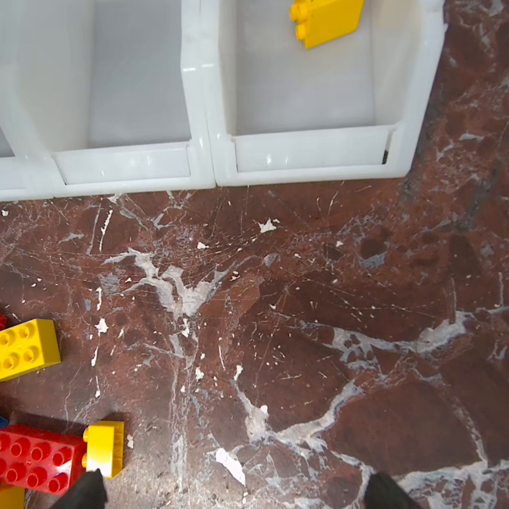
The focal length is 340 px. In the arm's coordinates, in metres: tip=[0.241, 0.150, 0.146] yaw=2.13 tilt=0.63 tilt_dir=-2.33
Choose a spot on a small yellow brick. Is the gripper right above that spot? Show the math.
Small yellow brick: pixel (103, 449)
Where the gripper would land: (263, 404)
Gap right in the image ≈ -0.107 m
Gap up in the image ≈ -0.027 m
Image right, in the arm's axes = (cos(yaw), sin(yaw)) = (cos(2.13), sin(2.13)) = (-0.531, 0.848)
Image up, in the arm's axes = (-sin(yaw), cos(yaw)) = (-0.848, -0.531)
Move = gap right × image right + gap up × image up = -0.107 × (-0.531, 0.848) + (-0.027) × (-0.848, -0.531) = (0.080, -0.076) m
Target = tip + move = (0.241, 0.150) + (0.080, -0.076) = (0.321, 0.074) m
Length of the move = √(0.080² + (-0.076)²) = 0.110 m
Lined up (within 0.02 m)? 0.110 ≥ 0.02, so no
